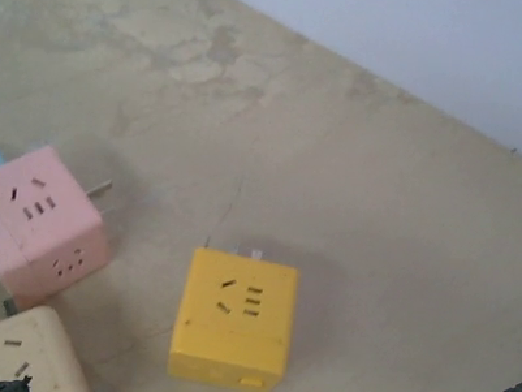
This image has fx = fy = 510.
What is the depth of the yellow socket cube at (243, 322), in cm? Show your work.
Physical size ≈ 5.9 cm
Edges: (179, 308), (292, 334)
Size in the image = sqrt((292 - 179)^2 + (334 - 308)^2) = 116 px
Depth = focal length * physical size / size in the image = 510 * 5.9 / 116 = 25.9 cm
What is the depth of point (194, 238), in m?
0.342
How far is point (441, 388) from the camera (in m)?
0.326
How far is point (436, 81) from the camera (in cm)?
42.7
